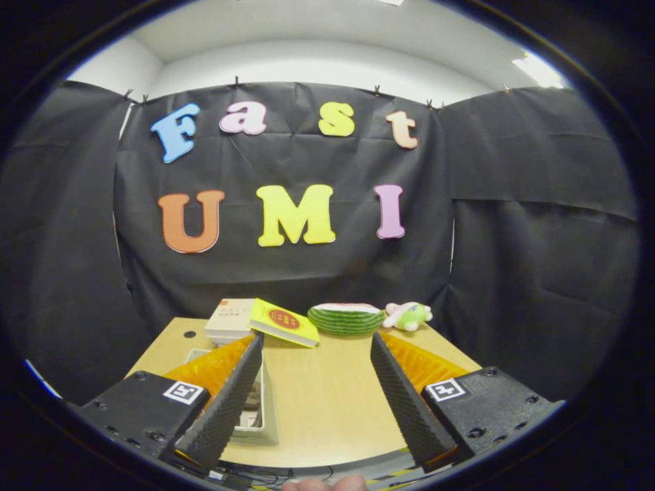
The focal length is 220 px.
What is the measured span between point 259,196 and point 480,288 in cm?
124.8

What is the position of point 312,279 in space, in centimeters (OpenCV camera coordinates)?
(-7.0, 17.8, 101.8)

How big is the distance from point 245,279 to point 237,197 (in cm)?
43.0

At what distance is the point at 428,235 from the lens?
114.0 centimetres

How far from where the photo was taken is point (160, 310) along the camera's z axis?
87.5cm

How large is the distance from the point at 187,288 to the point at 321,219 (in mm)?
747

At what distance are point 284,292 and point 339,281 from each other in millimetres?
264

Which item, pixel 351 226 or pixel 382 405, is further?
pixel 351 226

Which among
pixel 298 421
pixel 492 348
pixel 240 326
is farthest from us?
pixel 492 348

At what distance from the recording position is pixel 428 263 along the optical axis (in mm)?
1145

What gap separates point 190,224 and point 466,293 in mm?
1498

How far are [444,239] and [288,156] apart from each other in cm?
96.7

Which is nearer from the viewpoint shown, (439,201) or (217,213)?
(217,213)

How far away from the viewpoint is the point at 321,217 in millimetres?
1016

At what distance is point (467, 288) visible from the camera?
3.508 ft

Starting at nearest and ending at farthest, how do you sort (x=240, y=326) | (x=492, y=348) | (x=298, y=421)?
(x=298, y=421)
(x=240, y=326)
(x=492, y=348)

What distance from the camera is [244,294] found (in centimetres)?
96.1

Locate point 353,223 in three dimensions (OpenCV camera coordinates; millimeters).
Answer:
(124, -120, 1043)

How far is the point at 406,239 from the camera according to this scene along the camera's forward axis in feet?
3.68

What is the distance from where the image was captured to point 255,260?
0.97 meters

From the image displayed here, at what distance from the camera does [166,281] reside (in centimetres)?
87.1

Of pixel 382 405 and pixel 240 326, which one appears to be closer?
pixel 382 405

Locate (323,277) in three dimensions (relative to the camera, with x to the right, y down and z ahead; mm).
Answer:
(-17, 172, 1029)
